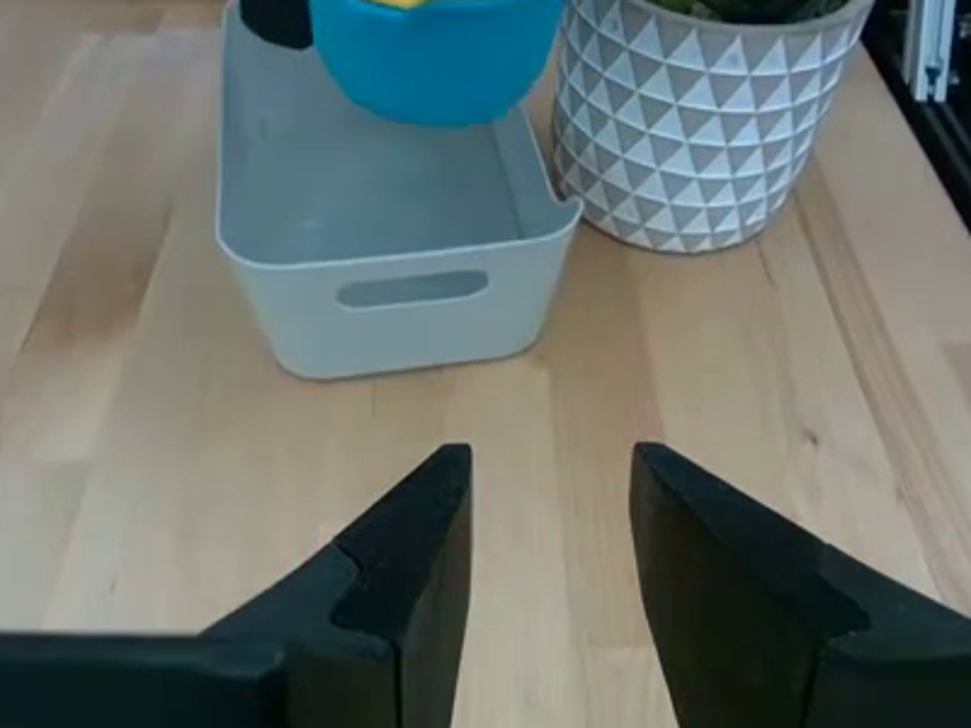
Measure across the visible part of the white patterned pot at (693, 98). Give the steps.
Physical size ~ 12.3 cm
Opposite edges: (554, 110), (826, 110)
Size in the image = 826 - 554 = 272 px
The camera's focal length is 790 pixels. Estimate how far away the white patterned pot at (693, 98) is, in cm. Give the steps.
Depth = focal length * physical size / size in the image = 790 * 12.3 / 272 = 35.7 cm
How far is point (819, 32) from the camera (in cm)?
30.6
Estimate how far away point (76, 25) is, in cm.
50.9
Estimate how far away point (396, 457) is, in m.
0.323
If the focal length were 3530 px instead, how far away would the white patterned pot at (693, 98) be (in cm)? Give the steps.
Depth = focal length * physical size / size in the image = 3530 * 12.3 / 272 = 159.6 cm
